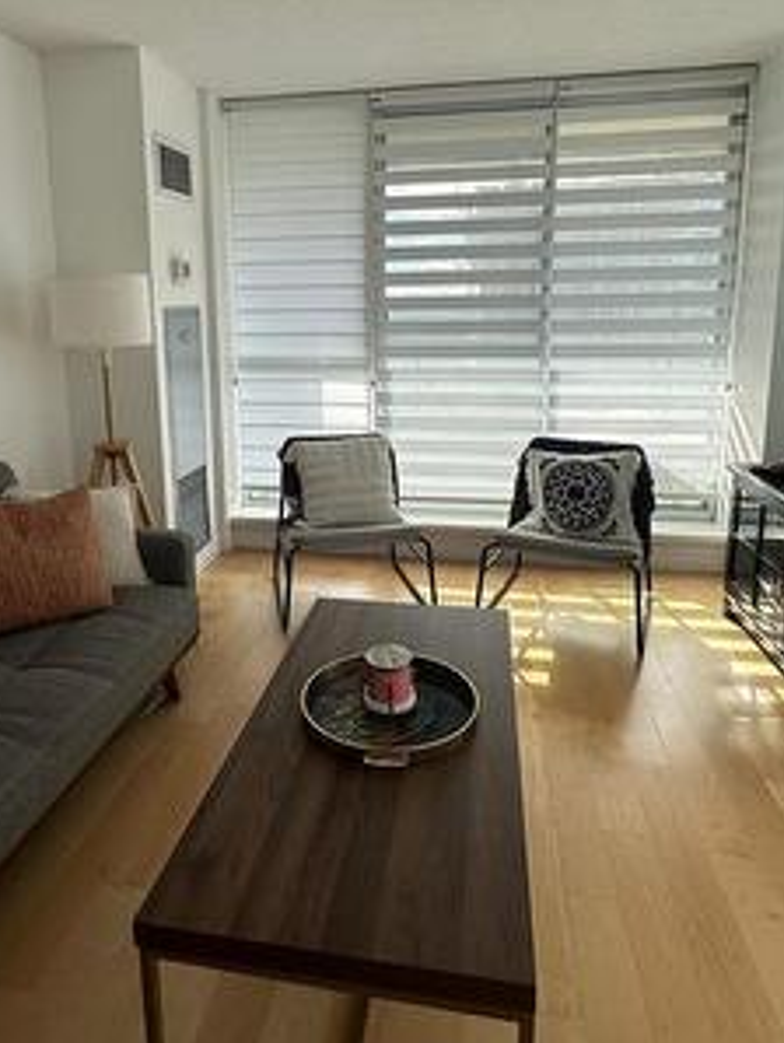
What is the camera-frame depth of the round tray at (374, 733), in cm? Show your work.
Opposite edges: (299, 708), (479, 714)
Real size parallel to the image plane ≈ 39.7 cm
Size in the image = √((479 − 299)² + (714 − 708)²) = 180 px
Focal length ≈ 750 px
Depth = focal length × real size / size in the image = 750 × 39.7 / 180 = 165.4 cm
